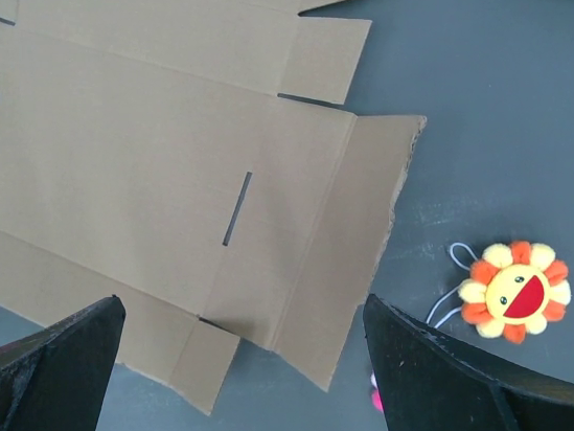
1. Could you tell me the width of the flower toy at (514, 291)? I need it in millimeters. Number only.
65
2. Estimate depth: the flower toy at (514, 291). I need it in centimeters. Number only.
25.4
